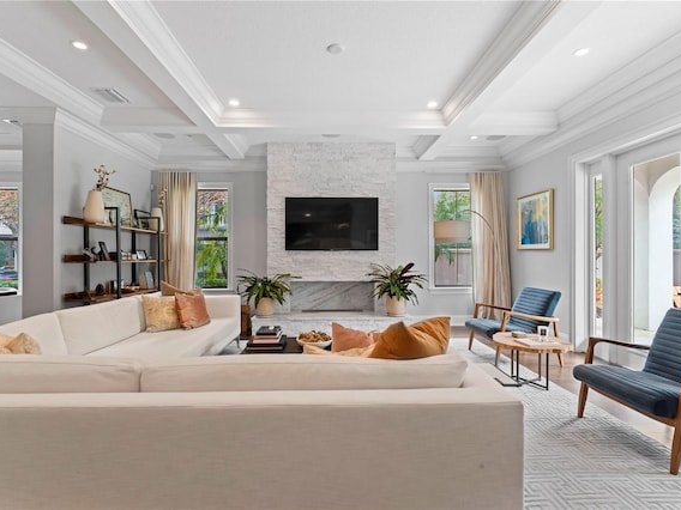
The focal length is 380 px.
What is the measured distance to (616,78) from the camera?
3367 mm

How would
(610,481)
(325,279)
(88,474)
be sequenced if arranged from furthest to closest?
(325,279) → (610,481) → (88,474)

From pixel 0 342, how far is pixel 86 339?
110 cm

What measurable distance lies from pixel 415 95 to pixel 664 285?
2.83 meters

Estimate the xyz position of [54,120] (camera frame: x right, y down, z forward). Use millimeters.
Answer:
(-2779, -1311, 3740)

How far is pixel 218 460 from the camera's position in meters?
1.22

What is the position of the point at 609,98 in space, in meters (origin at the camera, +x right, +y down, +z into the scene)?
(2.52, -1.46, 3.60)

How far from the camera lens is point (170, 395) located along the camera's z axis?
128 cm

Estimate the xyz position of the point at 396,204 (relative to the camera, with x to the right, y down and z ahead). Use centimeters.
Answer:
(85, -78, 590)

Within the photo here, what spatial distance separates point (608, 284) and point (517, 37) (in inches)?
107

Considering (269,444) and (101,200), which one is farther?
(101,200)

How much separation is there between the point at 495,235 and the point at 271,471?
5397 millimetres

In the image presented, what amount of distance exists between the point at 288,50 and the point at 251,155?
2974 millimetres

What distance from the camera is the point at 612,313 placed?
393 cm

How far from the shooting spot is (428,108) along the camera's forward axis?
13.5ft

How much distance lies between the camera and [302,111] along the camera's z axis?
420 cm

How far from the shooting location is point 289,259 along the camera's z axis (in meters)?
5.44

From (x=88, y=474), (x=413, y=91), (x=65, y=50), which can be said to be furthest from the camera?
(x=413, y=91)

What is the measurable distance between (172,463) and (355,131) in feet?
13.5

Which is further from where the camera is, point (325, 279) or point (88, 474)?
point (325, 279)

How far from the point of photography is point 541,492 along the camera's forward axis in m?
1.82

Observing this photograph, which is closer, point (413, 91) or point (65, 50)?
point (65, 50)

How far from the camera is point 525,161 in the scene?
5442mm
